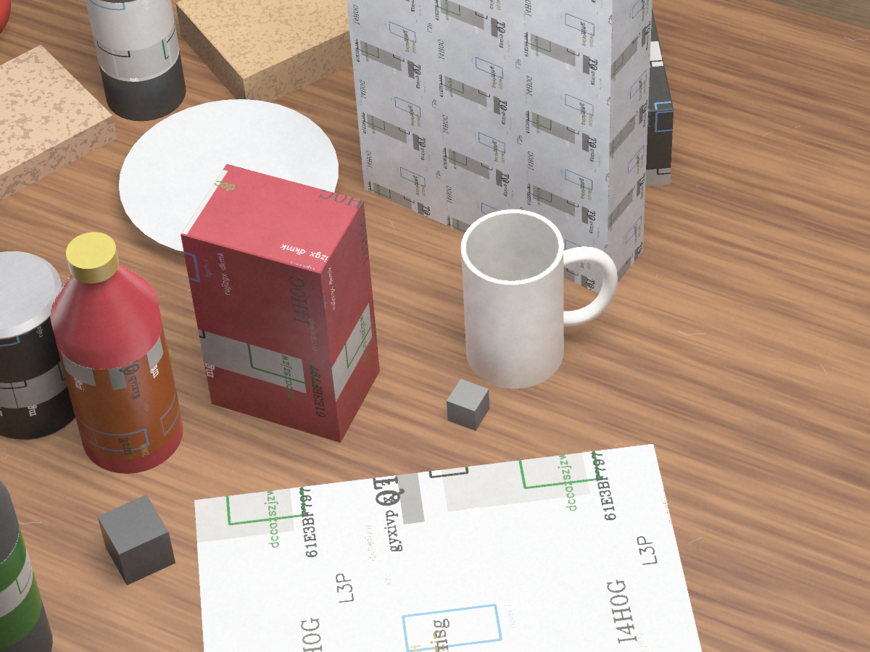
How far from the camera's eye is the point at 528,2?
141.2 cm

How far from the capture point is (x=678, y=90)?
1.70 m

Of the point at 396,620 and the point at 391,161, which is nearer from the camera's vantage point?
the point at 396,620

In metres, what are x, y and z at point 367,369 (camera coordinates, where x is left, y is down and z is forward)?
(0.044, 0.028, 1.508)

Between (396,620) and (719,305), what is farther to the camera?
(719,305)

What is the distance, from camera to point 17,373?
1.45 metres

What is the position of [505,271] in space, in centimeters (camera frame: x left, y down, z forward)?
(-4.7, -3.6, 152.4)

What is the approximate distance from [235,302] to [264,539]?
0.496 feet

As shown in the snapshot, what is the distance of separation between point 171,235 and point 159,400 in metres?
0.19

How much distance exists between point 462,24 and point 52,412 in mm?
364

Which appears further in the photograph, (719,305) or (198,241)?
(719,305)

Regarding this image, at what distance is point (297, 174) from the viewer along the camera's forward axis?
5.413 ft

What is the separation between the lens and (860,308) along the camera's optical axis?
5.092ft

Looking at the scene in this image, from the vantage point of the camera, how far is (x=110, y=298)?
4.545 ft

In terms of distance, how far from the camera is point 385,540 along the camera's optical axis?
4.734 feet

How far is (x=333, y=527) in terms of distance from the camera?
145.1 cm

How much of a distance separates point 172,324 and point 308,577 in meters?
0.23
